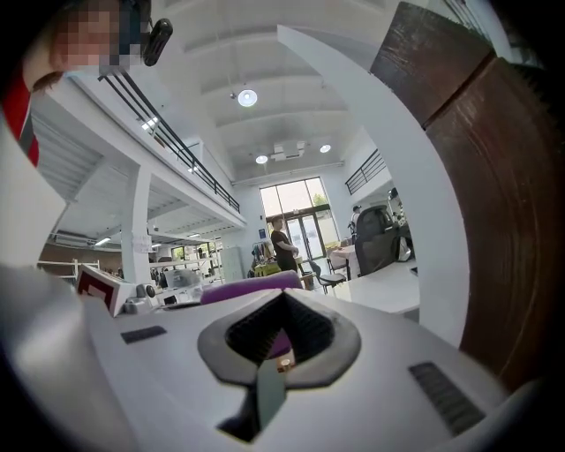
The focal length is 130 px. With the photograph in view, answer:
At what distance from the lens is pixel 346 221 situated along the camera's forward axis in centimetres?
557.4

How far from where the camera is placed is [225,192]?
4590 millimetres

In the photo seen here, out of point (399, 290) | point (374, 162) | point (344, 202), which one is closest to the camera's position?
point (399, 290)

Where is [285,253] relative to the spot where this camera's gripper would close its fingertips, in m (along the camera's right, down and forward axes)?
(0.022, 0.413, 1.954)

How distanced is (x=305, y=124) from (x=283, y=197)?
10.563 feet

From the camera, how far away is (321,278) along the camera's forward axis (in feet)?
3.169

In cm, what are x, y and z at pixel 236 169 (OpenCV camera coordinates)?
(-225.9, -257.0, 575.1)

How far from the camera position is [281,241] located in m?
2.069

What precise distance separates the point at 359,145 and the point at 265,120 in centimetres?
367.9

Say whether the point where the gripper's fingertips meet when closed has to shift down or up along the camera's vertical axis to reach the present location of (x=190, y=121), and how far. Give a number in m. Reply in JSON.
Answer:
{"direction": "up", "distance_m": 2.947}

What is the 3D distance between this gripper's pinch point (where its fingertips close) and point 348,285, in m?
0.663

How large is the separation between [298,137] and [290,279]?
235.38 inches

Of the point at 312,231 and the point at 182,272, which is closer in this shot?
the point at 182,272

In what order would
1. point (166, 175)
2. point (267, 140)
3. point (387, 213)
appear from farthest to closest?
point (267, 140) > point (166, 175) > point (387, 213)

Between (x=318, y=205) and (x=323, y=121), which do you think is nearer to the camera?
(x=323, y=121)

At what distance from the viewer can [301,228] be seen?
5.889 metres

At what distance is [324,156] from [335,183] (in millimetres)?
1462

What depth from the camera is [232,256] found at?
508.4cm

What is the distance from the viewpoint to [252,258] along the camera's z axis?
17.406ft

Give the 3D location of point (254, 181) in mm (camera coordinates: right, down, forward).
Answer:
(-1395, -1993, 5962)

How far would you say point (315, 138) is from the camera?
5.041 m

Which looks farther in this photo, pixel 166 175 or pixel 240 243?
pixel 240 243

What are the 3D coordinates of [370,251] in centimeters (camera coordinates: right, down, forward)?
(48.2, 15.2, 66.8)

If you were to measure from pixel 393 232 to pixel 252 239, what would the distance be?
528.6cm

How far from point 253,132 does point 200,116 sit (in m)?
1.932

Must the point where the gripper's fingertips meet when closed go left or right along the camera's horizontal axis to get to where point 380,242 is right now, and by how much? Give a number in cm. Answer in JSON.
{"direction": "right", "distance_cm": 56.5}

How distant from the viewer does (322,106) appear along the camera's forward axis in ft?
12.007
